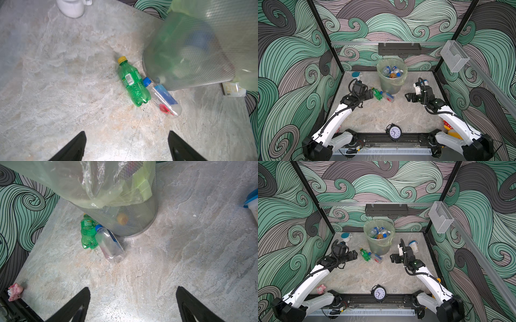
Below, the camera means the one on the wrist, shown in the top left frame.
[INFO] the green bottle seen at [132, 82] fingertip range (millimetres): 185
